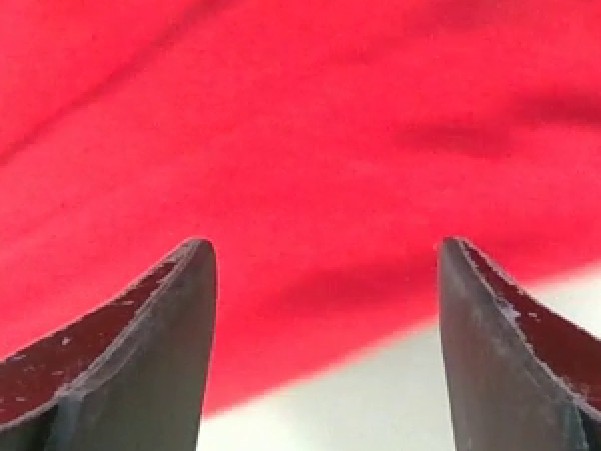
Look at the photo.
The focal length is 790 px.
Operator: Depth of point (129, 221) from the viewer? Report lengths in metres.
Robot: The camera is 0.254 m from point (129, 221).
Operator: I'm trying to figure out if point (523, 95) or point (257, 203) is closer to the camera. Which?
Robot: Going with point (523, 95).
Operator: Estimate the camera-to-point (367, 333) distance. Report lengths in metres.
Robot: The depth is 0.243 m.
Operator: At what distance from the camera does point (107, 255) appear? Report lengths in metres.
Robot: Somewhere near 0.265 m.
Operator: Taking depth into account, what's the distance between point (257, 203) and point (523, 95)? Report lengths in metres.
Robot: Around 0.084 m, point to point.
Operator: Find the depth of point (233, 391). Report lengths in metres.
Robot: Around 0.278 m.
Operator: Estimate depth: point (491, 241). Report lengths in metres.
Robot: It's about 0.211 m away.
